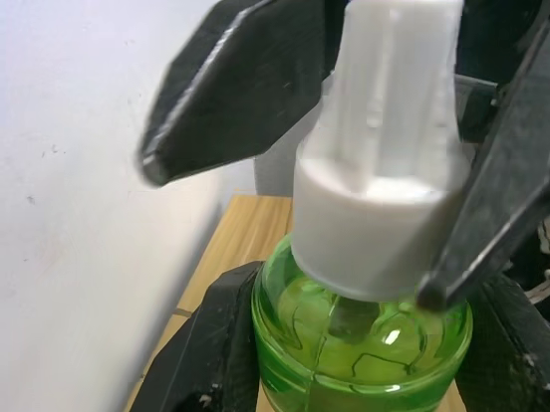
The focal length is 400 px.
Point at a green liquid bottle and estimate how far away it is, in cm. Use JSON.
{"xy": [359, 374], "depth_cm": 6.4}
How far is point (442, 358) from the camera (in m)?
0.066
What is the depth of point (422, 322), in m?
0.065
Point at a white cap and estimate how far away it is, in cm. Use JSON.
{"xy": [385, 180], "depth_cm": 5.3}
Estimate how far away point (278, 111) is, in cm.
7.0
